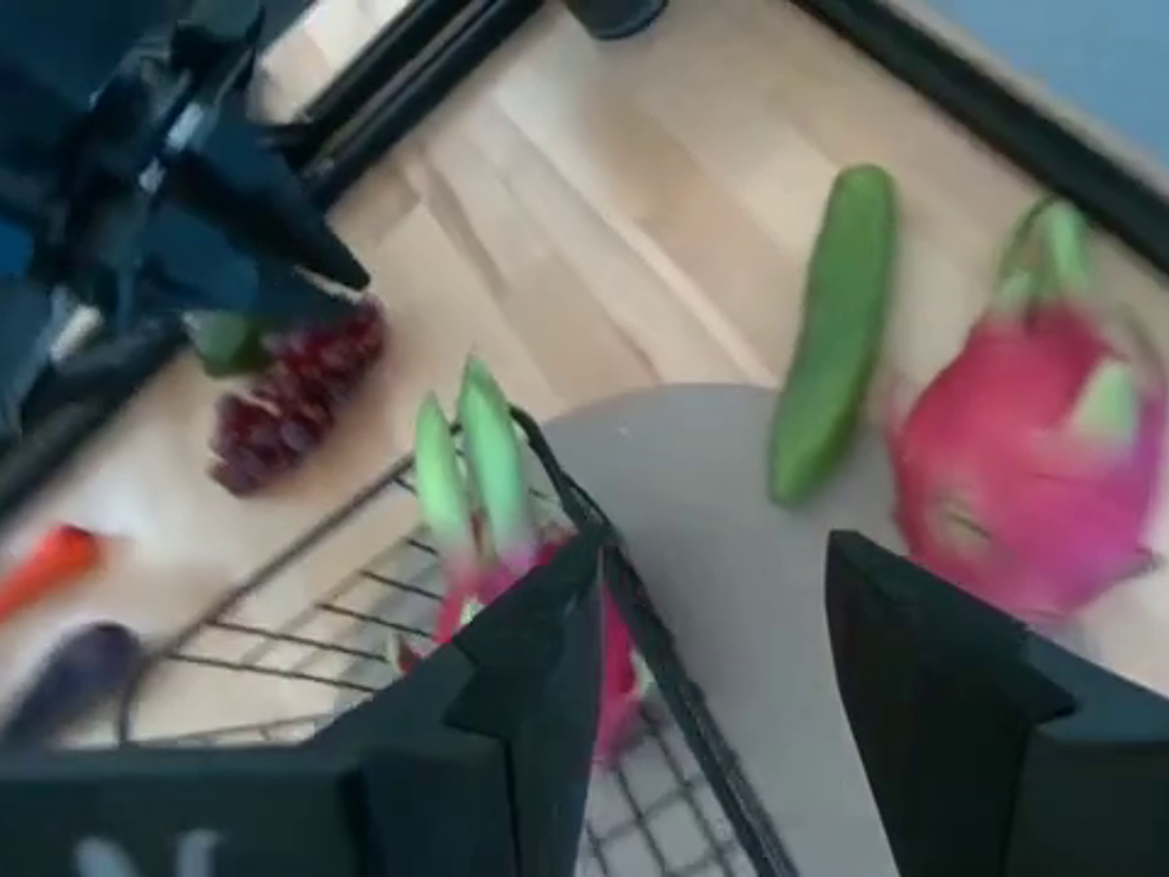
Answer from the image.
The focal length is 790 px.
Q1. Along whichever side is longest, how long is the green cucumber at <848, 293>?
A1. 15.8 cm

Q2. What does the green cucumber at <848, 293> measure across?
A2. 3.5 cm

Q3. What depth would a depth sensor at the camera report for the green cucumber at <848, 293>?
A3. 34.9 cm

Q4. Length of the straight line joining the green cucumber at <848, 293> and the basket at <291, 646>?
A4. 36.1 cm

